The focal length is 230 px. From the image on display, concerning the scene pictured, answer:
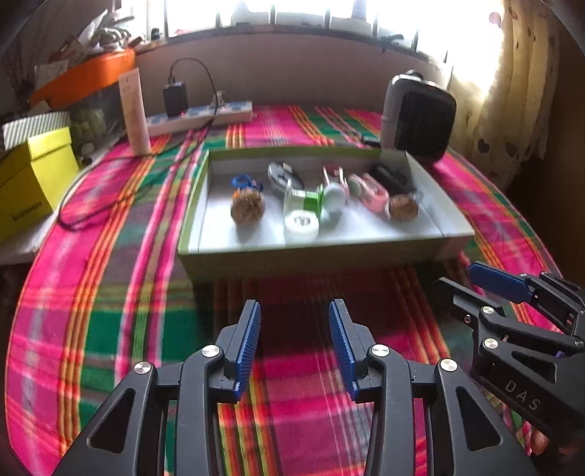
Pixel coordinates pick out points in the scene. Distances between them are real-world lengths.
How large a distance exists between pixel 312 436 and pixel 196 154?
1.115 ft

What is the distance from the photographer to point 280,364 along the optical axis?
4.91 inches

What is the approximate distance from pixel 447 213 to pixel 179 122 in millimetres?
447

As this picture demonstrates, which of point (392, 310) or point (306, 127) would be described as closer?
point (392, 310)

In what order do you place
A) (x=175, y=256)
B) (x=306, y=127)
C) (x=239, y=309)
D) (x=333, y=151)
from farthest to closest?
(x=306, y=127) > (x=333, y=151) > (x=175, y=256) > (x=239, y=309)

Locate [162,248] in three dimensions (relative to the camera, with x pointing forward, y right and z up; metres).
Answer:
(0.180, -0.113, -0.008)

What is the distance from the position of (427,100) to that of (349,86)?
363 mm

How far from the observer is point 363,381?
65 millimetres

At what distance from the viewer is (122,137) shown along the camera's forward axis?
1.286 feet

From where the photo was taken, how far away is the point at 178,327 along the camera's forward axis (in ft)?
0.443

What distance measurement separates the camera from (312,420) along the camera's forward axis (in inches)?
3.97

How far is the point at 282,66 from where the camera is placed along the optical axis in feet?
1.571

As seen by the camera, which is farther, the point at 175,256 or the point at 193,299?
the point at 175,256

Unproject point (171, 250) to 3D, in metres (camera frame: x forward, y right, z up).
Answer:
(0.179, -0.103, -0.010)

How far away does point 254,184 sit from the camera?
215 millimetres

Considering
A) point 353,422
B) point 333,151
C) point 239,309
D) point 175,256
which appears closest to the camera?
point 353,422

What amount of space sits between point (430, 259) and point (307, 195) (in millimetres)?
122

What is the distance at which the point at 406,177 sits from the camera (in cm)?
26.6

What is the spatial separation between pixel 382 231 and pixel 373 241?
0.066 metres

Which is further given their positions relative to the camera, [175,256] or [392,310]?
[175,256]

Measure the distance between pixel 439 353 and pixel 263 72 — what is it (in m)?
0.643

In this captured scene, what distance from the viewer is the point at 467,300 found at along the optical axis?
104mm

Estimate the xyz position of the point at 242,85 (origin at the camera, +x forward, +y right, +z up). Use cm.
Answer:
(49.9, -12.9, 39.3)
